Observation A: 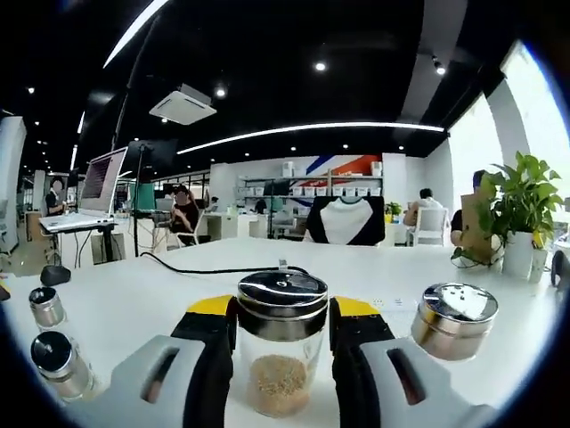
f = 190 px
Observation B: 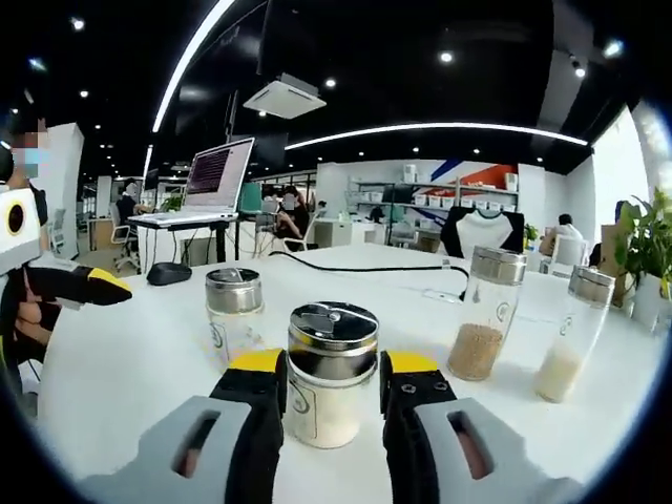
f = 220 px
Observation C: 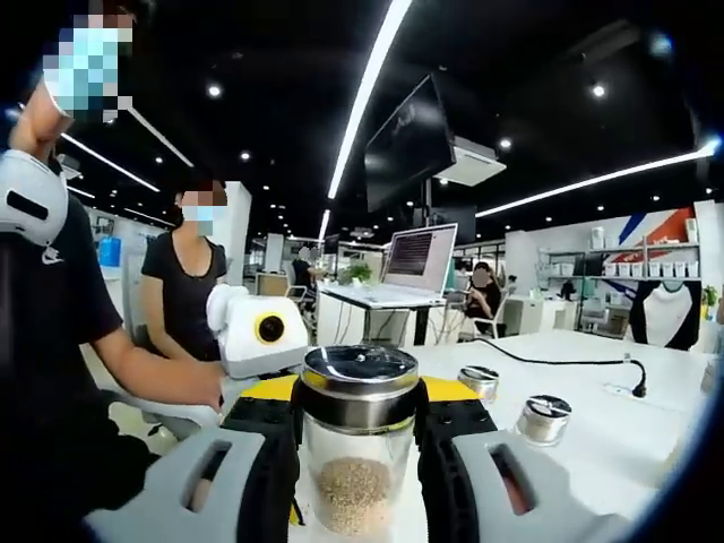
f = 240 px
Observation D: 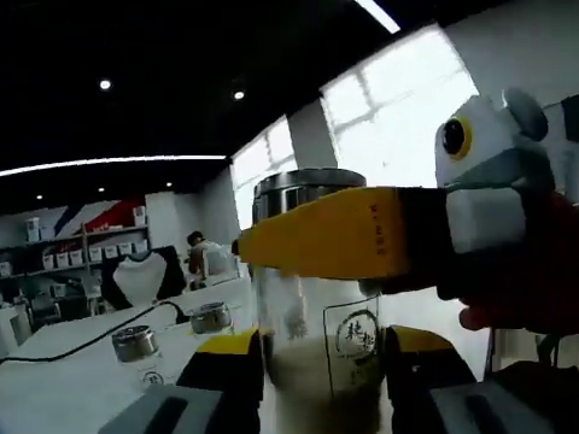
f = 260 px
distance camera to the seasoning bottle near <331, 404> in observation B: 9 centimetres
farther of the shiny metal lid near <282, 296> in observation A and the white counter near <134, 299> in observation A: the white counter
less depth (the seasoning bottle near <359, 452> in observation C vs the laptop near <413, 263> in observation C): the seasoning bottle
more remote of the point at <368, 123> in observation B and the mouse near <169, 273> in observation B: the point at <368, 123> in observation B
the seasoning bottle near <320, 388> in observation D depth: 8 centimetres
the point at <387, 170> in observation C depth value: 89 centimetres
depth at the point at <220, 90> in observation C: 197 centimetres
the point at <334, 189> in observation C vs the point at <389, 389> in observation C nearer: the point at <389, 389> in observation C
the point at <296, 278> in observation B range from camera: 45 centimetres
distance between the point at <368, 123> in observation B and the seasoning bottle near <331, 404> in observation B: 476 centimetres
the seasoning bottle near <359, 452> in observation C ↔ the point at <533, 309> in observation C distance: 350 centimetres
